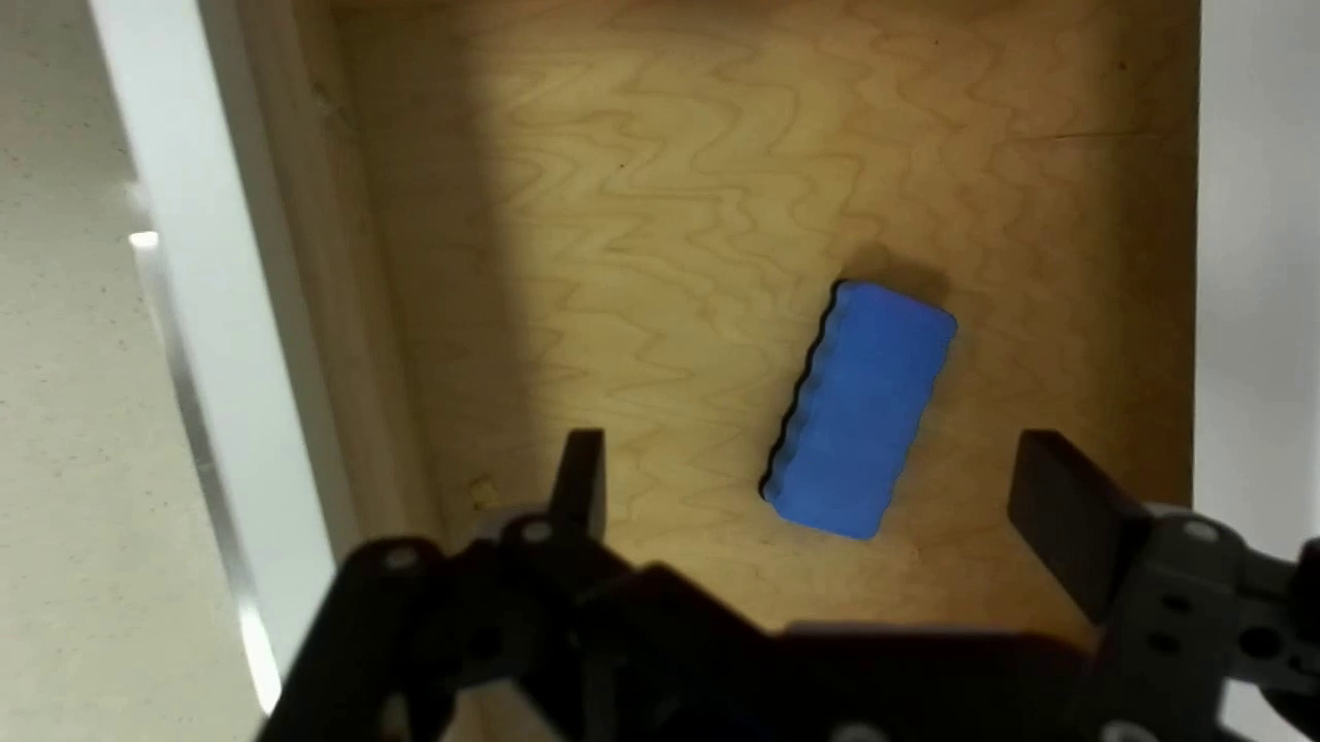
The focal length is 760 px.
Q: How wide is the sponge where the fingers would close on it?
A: about 5.6 centimeters
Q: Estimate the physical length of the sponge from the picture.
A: about 10.7 centimeters
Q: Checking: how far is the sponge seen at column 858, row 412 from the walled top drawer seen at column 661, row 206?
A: about 12.0 centimeters
